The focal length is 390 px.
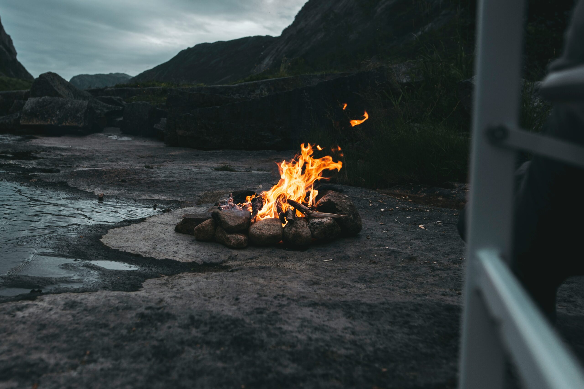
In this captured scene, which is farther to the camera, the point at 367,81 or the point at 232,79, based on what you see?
the point at 232,79

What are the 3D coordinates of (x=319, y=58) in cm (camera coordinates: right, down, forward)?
(189, -934, 2661)

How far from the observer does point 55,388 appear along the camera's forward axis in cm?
117

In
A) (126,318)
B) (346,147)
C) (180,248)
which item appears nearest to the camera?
(126,318)

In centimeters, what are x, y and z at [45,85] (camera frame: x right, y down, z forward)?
(-723, -321, 1137)

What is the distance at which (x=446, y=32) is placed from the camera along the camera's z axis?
9789 millimetres

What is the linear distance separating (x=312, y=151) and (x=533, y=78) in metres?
3.37

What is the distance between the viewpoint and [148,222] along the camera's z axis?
3.53m

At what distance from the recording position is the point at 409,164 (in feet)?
17.2

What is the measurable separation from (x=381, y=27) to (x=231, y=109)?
23.1 m

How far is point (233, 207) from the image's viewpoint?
3508 millimetres

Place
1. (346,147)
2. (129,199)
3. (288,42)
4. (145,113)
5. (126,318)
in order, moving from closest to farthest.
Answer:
(126,318)
(129,199)
(346,147)
(145,113)
(288,42)

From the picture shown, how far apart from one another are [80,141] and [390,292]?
9.88m

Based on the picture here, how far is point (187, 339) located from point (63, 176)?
485 centimetres

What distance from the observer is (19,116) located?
10438 millimetres

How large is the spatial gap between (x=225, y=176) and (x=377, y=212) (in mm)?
2628

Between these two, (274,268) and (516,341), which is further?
(274,268)

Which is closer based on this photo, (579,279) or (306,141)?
(579,279)

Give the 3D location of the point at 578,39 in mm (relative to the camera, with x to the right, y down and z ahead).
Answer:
(525, -284, 709)

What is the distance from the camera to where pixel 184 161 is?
7516 mm

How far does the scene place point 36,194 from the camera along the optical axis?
4.21m

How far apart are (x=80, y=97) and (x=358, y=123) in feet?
33.0

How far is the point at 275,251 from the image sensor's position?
2.96 metres
